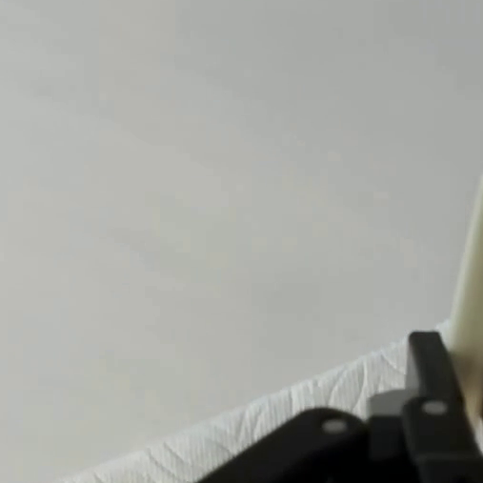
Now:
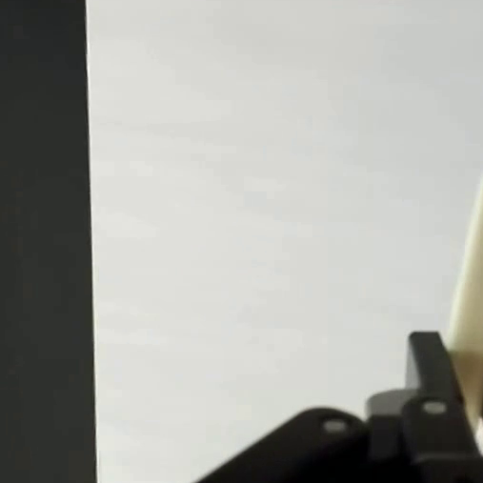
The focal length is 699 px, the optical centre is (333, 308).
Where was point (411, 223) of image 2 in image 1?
[187, 142]
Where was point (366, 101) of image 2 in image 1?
out of view
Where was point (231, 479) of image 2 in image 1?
on the gripper
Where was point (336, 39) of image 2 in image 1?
out of view
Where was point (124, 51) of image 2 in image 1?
out of view
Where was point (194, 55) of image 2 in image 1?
out of view
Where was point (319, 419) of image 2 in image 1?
on the gripper
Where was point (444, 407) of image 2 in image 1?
on the gripper
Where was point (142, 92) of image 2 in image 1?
out of view
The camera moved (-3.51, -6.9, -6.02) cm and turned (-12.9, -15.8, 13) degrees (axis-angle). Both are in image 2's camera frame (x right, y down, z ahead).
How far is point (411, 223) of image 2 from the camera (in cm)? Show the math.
In image 1: (187, 142)
Lens distortion: small
With the camera's turn undone = (187, 142) rotated by (12.9, 15.8, -13) degrees = (324, -11)
Parallax in y = -11 − 223 = -234 px
Pixels from centre = -11 − 308 = -319 px
Depth = (focal length × move down − pixels from centre × move ahead) ÷ parallax = (699 × (-6.9) − (-319) × (-6.02)) ÷ (-234) = (-4823.1 − 1920.38) ÷ (-234) = -6743.48 ÷ (-234) = 28.8 cm
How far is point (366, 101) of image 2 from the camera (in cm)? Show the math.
In image 1: out of view, so can't triangulate
Estimated depth ≈ 28.0 cm
